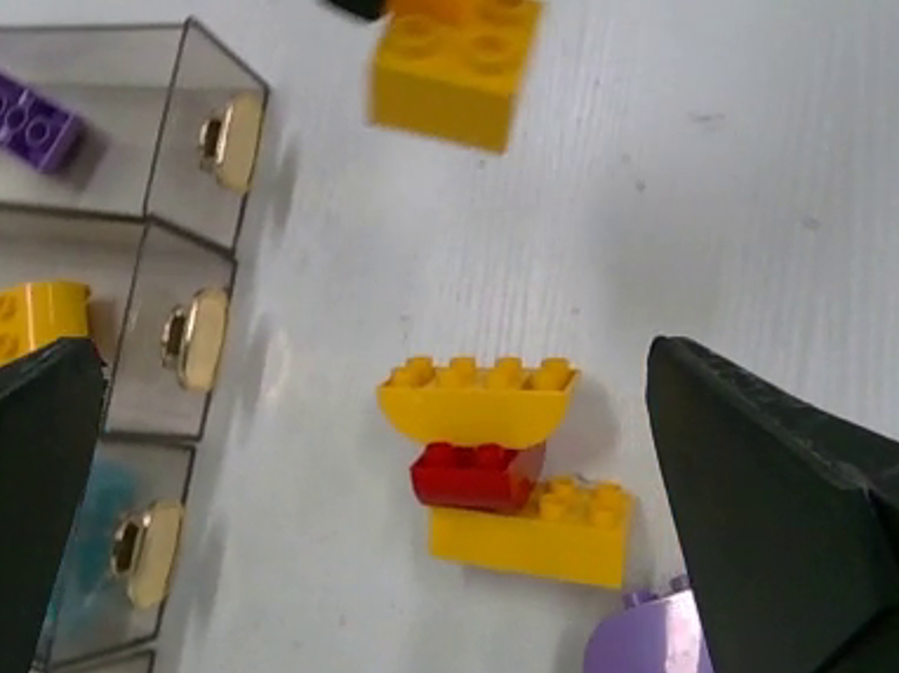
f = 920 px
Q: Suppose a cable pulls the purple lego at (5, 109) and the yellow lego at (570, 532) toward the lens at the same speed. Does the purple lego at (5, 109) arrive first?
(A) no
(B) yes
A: A
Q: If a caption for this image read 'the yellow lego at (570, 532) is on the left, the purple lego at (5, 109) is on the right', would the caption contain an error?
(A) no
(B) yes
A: B
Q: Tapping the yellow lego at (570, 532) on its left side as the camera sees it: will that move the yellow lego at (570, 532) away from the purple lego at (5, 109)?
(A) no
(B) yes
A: B
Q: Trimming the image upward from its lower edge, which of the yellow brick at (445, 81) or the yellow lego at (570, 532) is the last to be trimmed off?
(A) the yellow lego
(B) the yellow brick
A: B
